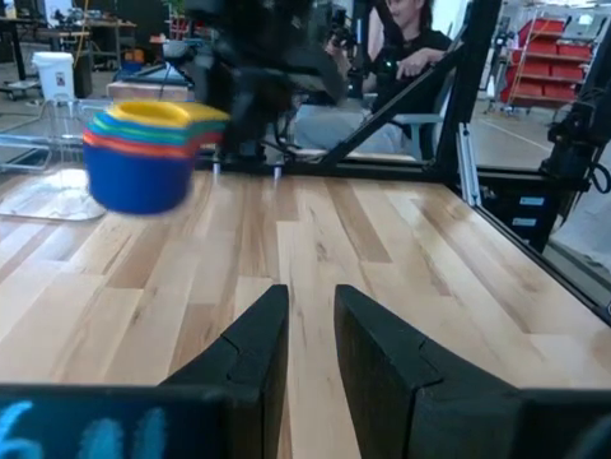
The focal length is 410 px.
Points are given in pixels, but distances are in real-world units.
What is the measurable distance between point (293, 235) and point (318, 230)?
0.128 ft

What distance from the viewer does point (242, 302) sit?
38.5 cm

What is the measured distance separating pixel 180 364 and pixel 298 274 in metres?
0.169

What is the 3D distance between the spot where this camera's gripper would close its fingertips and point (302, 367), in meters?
0.226

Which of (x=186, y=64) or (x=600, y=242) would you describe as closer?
(x=186, y=64)

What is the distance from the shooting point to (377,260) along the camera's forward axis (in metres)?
0.490

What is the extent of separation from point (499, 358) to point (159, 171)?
311mm

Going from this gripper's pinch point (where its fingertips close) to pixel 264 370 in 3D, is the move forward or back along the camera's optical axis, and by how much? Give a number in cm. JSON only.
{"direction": "back", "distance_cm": 4.7}

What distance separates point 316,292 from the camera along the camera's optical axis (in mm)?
415

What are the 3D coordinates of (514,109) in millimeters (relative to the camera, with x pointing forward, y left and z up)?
(4718, -2318, 1337)

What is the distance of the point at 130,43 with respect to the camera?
13.564 ft

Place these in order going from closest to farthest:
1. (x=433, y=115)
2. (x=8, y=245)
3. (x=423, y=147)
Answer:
(x=8, y=245) < (x=433, y=115) < (x=423, y=147)

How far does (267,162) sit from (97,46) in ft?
14.048

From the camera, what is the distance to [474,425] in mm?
46

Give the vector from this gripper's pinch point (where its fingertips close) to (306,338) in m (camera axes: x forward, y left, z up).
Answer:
(0.240, 0.003, -0.072)

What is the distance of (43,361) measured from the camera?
292 mm

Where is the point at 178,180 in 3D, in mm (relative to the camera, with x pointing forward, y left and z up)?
(290, 91, 35)

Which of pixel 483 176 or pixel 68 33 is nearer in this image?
pixel 483 176

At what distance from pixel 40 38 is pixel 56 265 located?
4760mm

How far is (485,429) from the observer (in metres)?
0.045

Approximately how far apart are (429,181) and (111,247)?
0.572m

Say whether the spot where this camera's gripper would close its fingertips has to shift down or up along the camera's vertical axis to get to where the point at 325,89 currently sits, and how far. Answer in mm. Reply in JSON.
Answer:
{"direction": "up", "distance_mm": 129}

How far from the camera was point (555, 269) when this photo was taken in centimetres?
50.5

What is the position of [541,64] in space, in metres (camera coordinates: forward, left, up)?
(4.504, -2.490, 1.744)

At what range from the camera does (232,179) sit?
2.304 ft

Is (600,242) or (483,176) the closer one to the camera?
(483,176)

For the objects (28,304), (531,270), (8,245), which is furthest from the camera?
(531,270)
